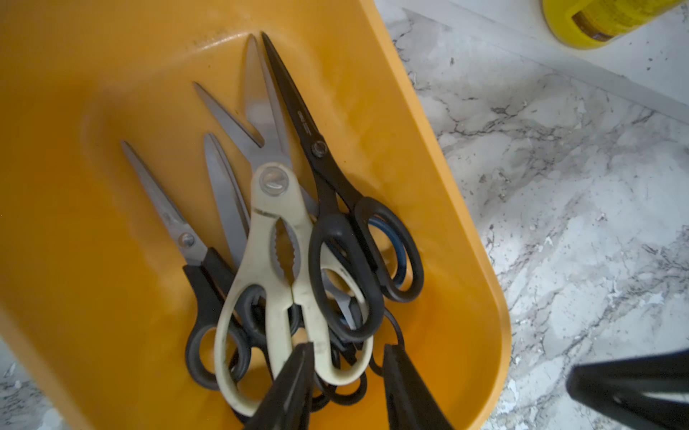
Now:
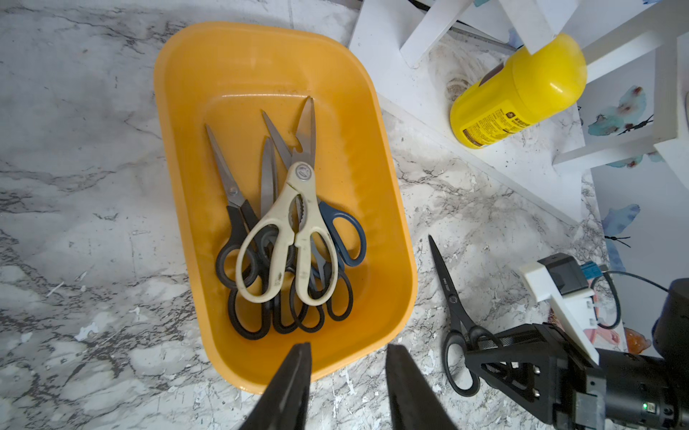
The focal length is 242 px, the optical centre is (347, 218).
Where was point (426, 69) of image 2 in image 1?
out of view
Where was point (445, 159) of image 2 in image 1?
[531, 81]
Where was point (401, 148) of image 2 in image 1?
[450, 78]
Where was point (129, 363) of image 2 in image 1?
out of view
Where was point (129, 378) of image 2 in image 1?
out of view
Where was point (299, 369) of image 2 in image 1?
on the gripper
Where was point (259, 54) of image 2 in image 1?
out of view
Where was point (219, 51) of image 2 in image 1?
out of view
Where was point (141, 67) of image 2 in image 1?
out of view
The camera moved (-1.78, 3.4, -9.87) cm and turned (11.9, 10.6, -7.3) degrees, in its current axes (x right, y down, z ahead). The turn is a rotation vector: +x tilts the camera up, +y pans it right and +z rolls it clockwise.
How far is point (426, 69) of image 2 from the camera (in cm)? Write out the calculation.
Match in image 1: out of view, so can't triangulate
Depth ≈ 32.2 cm
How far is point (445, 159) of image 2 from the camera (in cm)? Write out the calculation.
Match in image 1: (531, 81)
Lens distortion: small, but non-square pixels can throw off triangulation
Depth ≈ 33.7 cm
